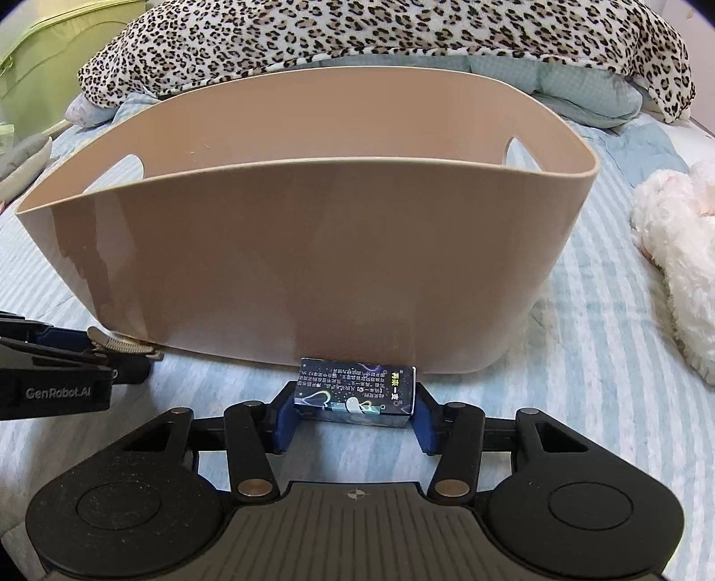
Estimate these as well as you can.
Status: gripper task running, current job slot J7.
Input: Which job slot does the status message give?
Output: J7
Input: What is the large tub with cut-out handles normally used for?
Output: Storing and carrying things
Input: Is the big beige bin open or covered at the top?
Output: The beige bin is open at the top, with no lid on it.
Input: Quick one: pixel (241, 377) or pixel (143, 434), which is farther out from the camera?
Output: Pixel (241, 377)
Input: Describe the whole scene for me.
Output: A black gripper holds a small dark printed box in front of a large beige bin on a blue and white striped bed cover. Part of another black gripper reaches in from the left, touching a small comb-like item by the bin. Leopard-print fabric lies behind the bin, and something white and fluffy is on the right.
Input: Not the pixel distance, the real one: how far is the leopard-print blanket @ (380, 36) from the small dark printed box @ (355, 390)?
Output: 630 mm
